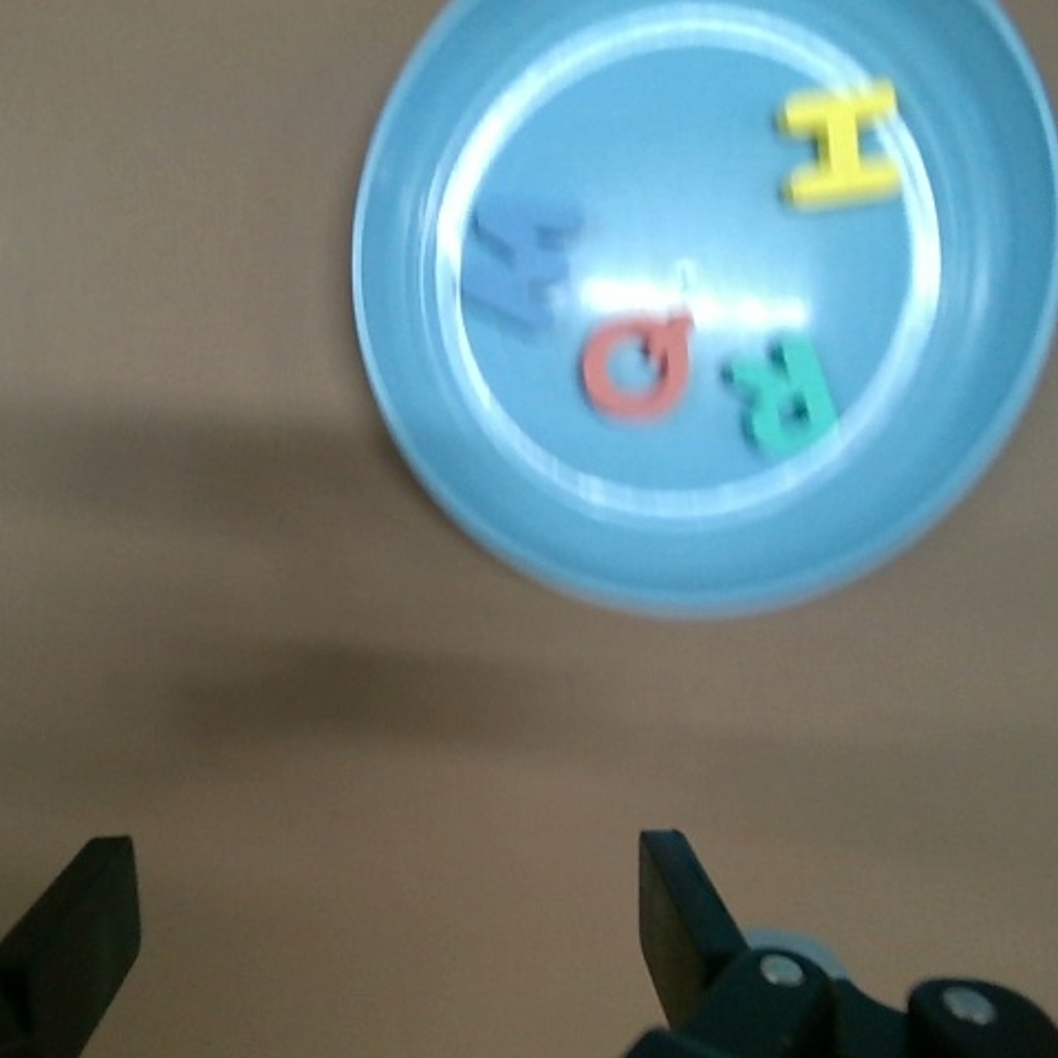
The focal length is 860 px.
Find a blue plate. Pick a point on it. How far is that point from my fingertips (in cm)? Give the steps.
Where the fingertips would meet: pixel (389, 842), depth ≈ 16.4 cm
Blue plate: pixel (708, 270), depth ≈ 25.5 cm
Ahead = object depth - fingertip depth = 25.5 - 16.4 = 9.1 cm
Right of the fingertips ≈ 9.0 cm
Down from the fingertips ≈ -13.9 cm
Total distance = sqrt(ahead^2 + right^2 + down^2) = sqrt(9.1^2 + 9.0^2 + (-13.9)^2) = 18.9 cm
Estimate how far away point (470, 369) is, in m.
0.260
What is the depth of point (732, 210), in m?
0.252
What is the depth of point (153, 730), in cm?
29.2
